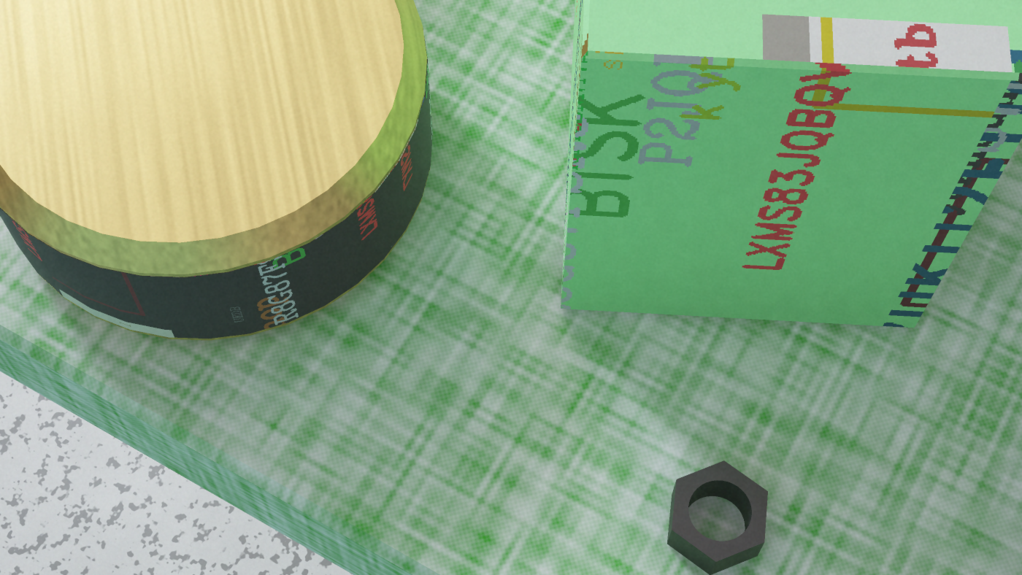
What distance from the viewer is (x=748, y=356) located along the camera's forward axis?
29.3 centimetres

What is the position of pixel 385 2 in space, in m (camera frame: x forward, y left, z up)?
(0.285, 0.023, 0.052)

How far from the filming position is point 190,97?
0.28 m

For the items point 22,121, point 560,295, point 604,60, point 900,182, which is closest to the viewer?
point 604,60

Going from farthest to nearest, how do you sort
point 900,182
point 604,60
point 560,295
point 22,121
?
point 560,295
point 22,121
point 900,182
point 604,60

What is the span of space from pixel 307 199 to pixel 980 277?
0.13 meters

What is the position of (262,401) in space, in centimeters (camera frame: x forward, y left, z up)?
(28.8, 4.6, -2.1)

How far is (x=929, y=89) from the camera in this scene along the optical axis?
224mm

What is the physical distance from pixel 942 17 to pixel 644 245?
68mm

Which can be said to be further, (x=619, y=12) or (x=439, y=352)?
(x=439, y=352)

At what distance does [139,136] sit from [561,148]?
0.279ft

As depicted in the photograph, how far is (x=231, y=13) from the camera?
284 mm

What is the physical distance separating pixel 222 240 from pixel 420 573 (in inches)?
2.67

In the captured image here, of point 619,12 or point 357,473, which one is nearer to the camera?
point 619,12

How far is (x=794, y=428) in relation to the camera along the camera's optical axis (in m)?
0.29

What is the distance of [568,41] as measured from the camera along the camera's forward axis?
0.32 m

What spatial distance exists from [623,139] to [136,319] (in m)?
0.10

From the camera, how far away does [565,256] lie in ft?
0.91

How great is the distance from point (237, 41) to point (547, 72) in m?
0.07

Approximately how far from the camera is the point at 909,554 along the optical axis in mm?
276

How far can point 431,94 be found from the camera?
12.52 inches

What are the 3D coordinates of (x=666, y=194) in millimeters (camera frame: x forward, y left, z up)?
(255, -25, 15)

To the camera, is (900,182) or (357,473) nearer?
(900,182)
